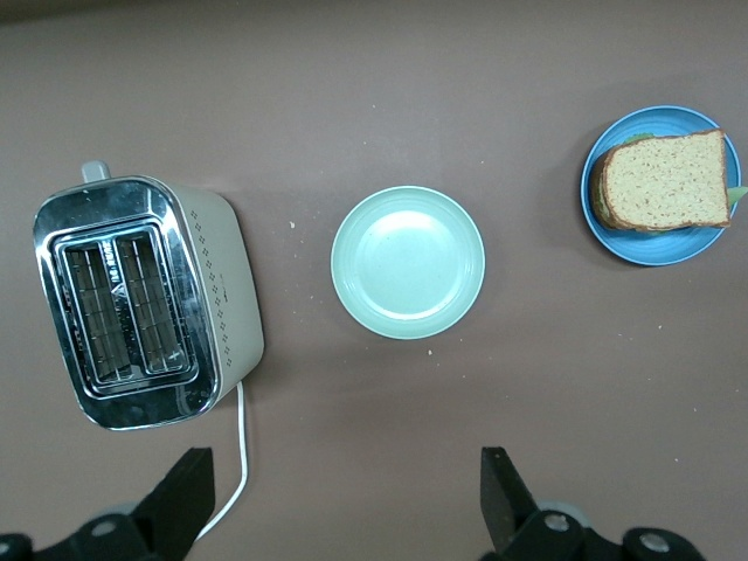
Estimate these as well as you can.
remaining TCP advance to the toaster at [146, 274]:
31.0 cm
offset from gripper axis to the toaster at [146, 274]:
23.1 cm to the left and 4.7 cm up
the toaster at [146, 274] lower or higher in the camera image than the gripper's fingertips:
higher
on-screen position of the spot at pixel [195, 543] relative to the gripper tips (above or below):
below
